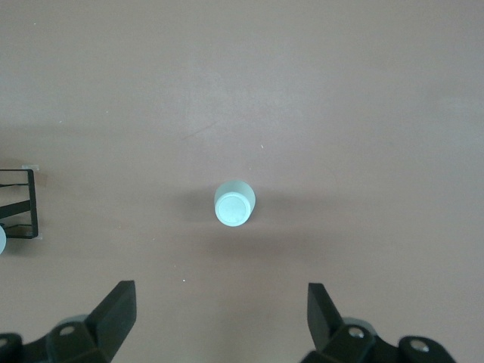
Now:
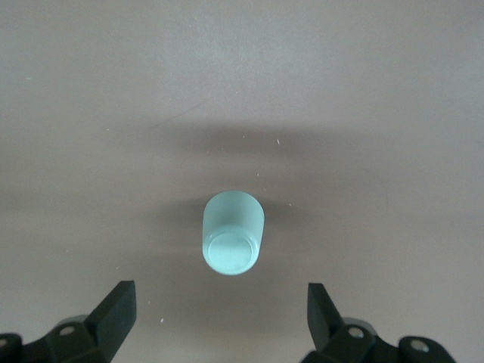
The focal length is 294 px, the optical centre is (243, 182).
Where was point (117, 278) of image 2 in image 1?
[153, 247]
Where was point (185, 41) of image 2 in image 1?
[203, 87]
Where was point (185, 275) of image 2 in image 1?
[201, 243]
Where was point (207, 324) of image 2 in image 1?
[216, 283]
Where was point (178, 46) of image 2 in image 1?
[199, 90]
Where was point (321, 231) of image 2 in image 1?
[294, 207]
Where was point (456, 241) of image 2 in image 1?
[388, 212]
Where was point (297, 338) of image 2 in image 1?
[283, 293]
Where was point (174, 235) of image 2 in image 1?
[194, 213]
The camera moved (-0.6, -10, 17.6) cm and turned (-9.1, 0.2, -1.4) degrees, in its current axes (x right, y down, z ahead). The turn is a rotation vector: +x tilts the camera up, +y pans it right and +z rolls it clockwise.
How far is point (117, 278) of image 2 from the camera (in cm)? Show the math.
Same point in image 1: (153, 247)
Lens distortion: small
Without the rotation = (153, 247) rotated by (9.1, -0.2, 1.4) degrees = (153, 197)
Shift in y = 197 - 278 = -81 px
Pixels from centre = 197 - 182 = 15 px
Depth = (focal length · move down - pixels from centre · move ahead) / shift = (294 · (-10) - 15 · 17.6) / (-81) = (-2940 - 264) / (-81) = -3204 / (-81) = 39.6 cm
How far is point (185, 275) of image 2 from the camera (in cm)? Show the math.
Same point in image 1: (201, 243)
Lens distortion: small
Without the rotation = (201, 243) rotated by (9.1, -0.2, 1.4) degrees = (200, 194)
Shift in y = 194 - 275 = -81 px
Pixels from centre = 194 - 182 = 12 px
Depth = (focal length · move down - pixels from centre · move ahead) / shift = (294 · (-10) - 12 · 17.6) / (-81) = (-2940 - 211.2) / (-81) = -3151.2 / (-81) = 38.9 cm
